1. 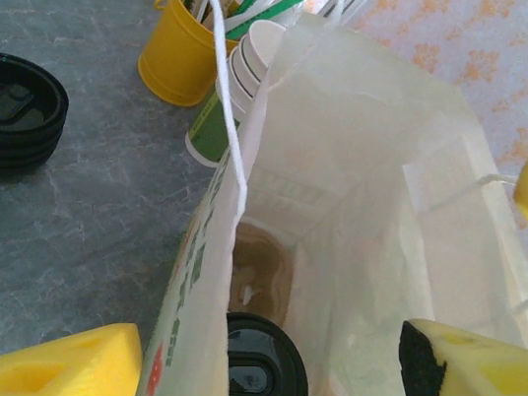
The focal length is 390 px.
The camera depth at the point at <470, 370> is 66 millimeters.
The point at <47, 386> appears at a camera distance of 64 millimeters.
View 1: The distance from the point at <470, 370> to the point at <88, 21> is 522 millimeters.
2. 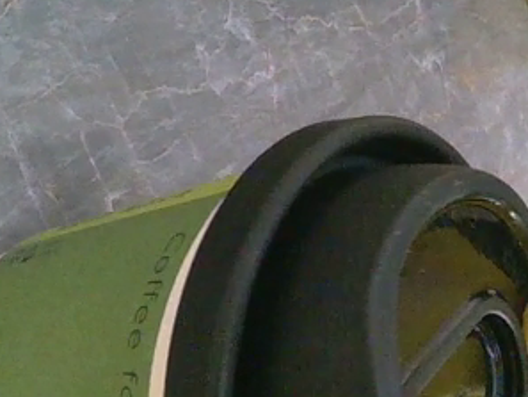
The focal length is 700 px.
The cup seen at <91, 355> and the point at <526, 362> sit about 72 millimeters from each other.
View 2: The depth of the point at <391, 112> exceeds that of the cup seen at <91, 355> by 215 millimeters.
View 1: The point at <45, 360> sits 72 millimeters from the camera.
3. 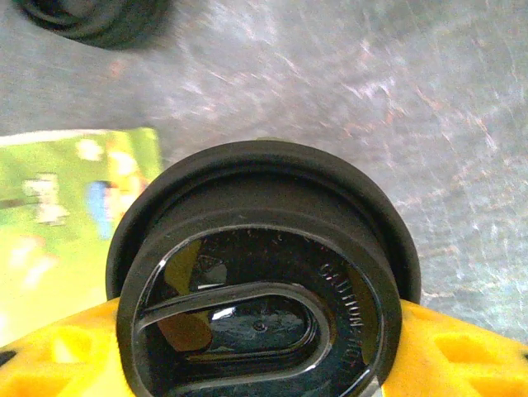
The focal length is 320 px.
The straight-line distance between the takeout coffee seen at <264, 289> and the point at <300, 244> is 13 millimeters.
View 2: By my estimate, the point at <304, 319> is 85 millimeters from the camera.
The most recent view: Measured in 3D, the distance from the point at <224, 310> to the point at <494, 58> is 244 millimeters.
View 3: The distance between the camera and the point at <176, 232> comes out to 68 millimeters.
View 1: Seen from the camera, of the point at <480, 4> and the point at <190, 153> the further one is the point at <480, 4>.
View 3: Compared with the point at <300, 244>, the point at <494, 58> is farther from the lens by 141 millimeters.
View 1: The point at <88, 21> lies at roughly 459 millimeters from the camera.
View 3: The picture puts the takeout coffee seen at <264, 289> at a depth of 76 millimeters.
